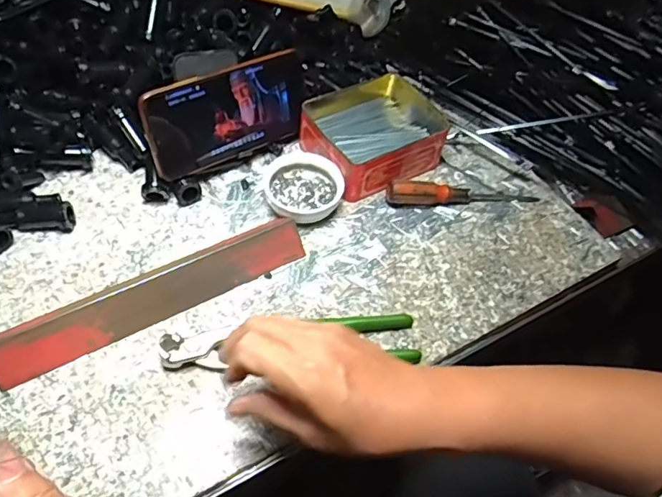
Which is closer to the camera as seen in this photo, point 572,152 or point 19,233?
point 19,233

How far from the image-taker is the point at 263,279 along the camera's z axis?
1.504 feet

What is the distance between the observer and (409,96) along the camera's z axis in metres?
0.58

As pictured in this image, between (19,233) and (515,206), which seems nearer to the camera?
(19,233)

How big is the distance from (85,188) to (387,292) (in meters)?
0.30

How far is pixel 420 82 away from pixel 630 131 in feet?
0.72

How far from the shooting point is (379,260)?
0.48 meters

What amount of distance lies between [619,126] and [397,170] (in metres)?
0.23

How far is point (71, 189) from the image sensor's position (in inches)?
19.70

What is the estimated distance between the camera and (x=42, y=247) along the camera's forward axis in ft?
1.49

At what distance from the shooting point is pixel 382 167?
1.702 feet

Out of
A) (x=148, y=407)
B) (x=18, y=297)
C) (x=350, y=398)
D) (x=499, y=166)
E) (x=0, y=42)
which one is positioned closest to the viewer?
(x=350, y=398)

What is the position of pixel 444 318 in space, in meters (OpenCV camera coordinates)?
(0.095, 0.061, 0.454)

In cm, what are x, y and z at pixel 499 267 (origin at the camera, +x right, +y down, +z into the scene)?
(15.2, 1.9, 49.7)

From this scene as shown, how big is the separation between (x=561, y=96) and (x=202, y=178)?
0.38 meters

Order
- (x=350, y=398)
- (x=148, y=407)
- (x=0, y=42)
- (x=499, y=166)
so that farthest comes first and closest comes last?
(x=499, y=166), (x=0, y=42), (x=148, y=407), (x=350, y=398)

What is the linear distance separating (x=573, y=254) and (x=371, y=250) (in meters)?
0.19

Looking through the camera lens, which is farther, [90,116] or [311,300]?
[90,116]

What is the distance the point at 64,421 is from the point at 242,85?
1.066 ft

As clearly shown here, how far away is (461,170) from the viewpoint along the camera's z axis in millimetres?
570

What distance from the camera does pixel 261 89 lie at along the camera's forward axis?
518 millimetres

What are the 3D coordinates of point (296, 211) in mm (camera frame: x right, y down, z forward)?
(-32, -31, 487)

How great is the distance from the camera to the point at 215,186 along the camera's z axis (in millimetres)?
522
